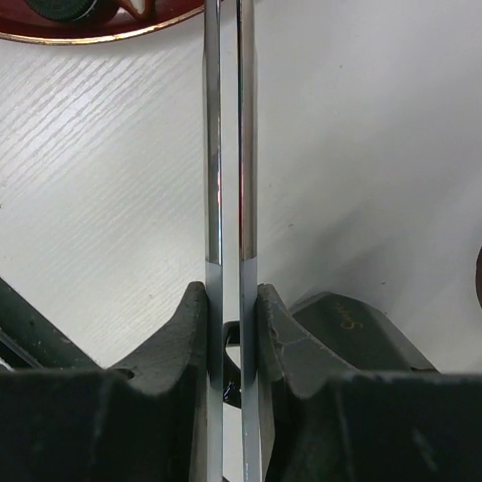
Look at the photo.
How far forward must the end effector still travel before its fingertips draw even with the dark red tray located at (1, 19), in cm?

That'd be 13.8 cm.

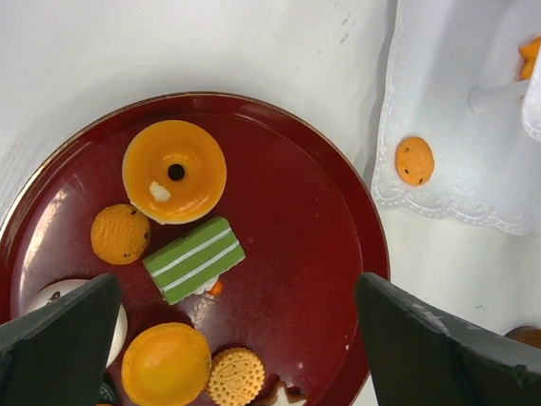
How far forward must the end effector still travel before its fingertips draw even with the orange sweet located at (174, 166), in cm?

That'd be 12.9 cm.

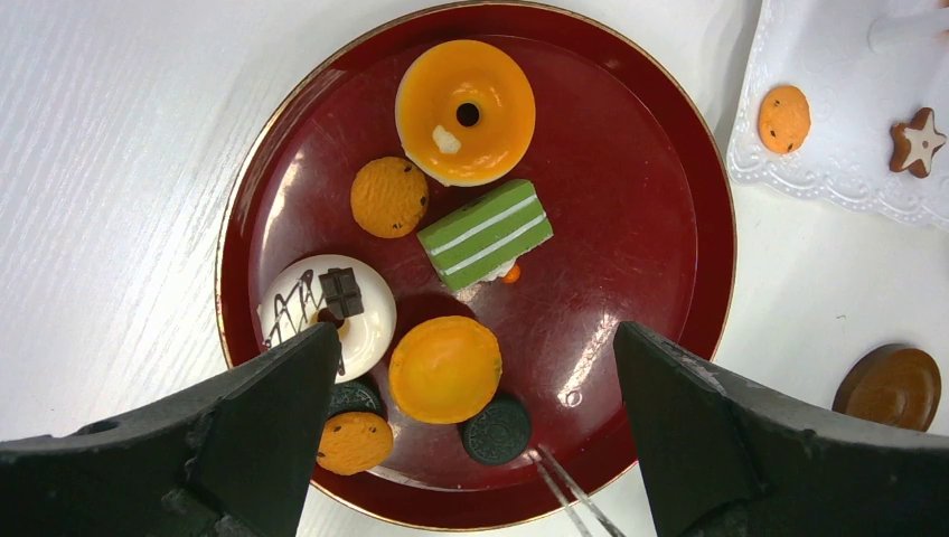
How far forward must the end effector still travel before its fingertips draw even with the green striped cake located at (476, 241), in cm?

That'd be 9.1 cm.

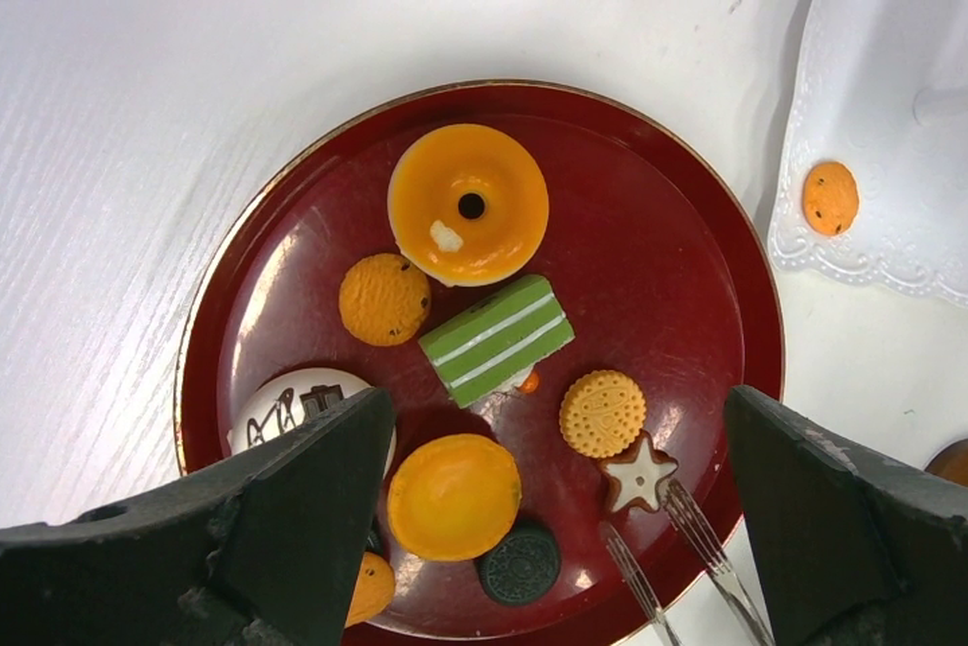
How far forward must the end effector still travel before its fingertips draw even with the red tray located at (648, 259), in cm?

That'd be 14.9 cm.

